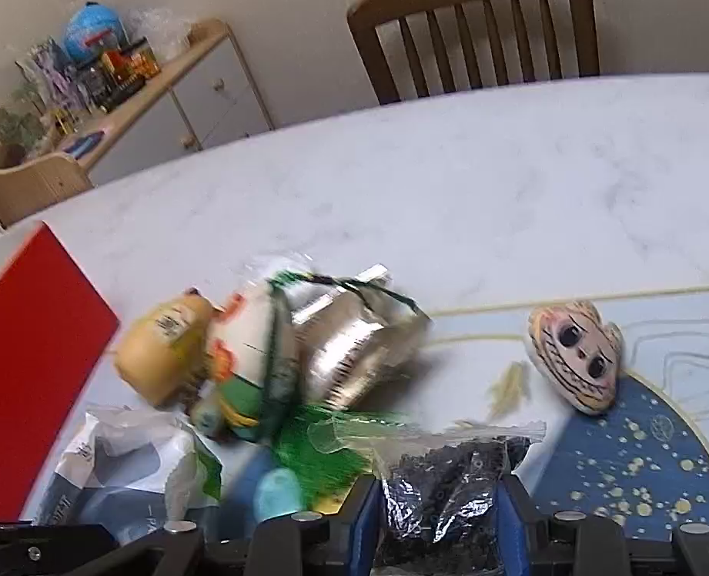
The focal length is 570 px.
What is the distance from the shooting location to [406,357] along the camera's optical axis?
0.918ft

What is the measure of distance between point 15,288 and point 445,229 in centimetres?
30.2

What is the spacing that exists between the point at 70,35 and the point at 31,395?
1047 mm

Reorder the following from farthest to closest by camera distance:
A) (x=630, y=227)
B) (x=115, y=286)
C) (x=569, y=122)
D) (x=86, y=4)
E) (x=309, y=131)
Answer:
(x=86, y=4)
(x=309, y=131)
(x=115, y=286)
(x=569, y=122)
(x=630, y=227)

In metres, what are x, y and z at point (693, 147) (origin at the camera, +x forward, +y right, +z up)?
(0.364, 0.247, 0.112)

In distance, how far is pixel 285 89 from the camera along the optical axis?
125.9cm

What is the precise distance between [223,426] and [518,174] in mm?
270

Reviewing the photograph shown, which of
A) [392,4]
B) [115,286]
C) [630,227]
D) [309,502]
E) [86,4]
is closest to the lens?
[309,502]

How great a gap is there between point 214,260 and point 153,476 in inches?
10.54

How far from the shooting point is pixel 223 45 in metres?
1.147

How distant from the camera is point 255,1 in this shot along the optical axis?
44.02 inches

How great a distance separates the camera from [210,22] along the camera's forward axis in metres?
1.146

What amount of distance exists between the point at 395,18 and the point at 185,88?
410mm

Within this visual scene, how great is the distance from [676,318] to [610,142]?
18.8cm

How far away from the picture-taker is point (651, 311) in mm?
273

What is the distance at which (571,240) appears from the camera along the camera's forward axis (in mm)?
332

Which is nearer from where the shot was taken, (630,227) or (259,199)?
(630,227)

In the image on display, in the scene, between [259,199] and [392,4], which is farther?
[392,4]

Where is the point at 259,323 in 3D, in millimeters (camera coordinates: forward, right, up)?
(255, -43, -15)

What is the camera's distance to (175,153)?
964 mm

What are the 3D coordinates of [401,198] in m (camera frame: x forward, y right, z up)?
(0.429, 0.034, 0.068)

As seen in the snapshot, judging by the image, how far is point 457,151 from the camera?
45.4 centimetres
